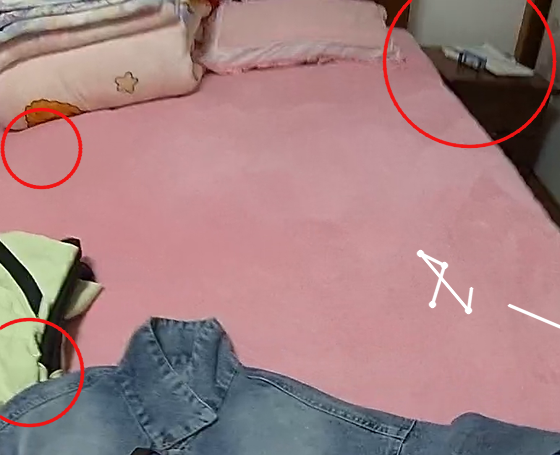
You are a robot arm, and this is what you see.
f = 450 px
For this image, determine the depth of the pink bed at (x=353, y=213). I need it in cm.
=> 76.8 cm
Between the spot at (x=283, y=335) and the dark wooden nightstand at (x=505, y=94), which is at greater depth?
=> the dark wooden nightstand at (x=505, y=94)
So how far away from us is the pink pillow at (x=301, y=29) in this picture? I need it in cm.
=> 137.6 cm
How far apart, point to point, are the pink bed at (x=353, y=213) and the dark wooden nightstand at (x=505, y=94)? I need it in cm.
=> 112.1 cm
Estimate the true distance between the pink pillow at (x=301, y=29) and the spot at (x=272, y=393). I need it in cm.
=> 122.5 cm
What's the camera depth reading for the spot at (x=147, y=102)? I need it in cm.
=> 121.0 cm
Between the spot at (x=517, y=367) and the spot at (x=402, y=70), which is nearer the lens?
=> the spot at (x=517, y=367)
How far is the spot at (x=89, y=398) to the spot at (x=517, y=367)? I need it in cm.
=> 55.3 cm
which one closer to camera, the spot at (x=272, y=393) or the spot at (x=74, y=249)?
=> the spot at (x=272, y=393)
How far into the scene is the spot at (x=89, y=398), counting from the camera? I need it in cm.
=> 49.4 cm
